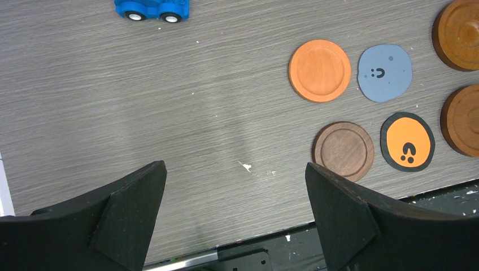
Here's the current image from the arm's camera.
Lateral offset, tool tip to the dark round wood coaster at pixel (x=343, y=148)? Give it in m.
Right 0.153 m

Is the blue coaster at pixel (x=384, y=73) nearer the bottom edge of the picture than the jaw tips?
No

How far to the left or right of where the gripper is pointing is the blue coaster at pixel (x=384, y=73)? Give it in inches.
Right 8.6 in

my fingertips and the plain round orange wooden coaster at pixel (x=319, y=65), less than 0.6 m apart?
Yes

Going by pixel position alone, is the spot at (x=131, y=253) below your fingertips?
Yes

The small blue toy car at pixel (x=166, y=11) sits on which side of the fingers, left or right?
Left

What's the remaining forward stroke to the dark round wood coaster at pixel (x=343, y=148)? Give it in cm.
12.7 cm

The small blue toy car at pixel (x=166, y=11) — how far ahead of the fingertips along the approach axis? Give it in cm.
24.1 cm

